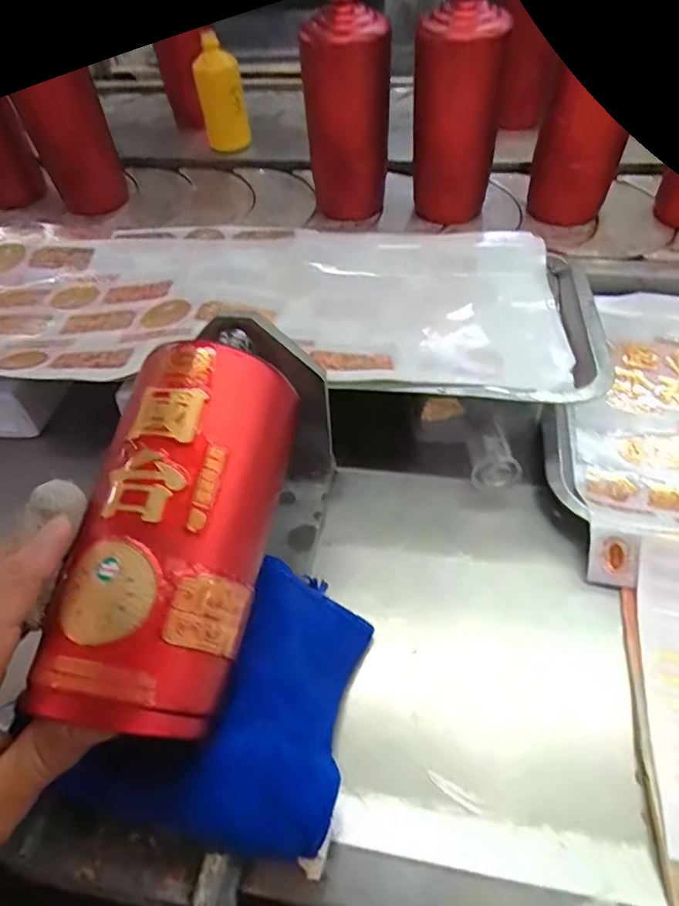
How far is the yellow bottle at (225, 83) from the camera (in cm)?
71.4
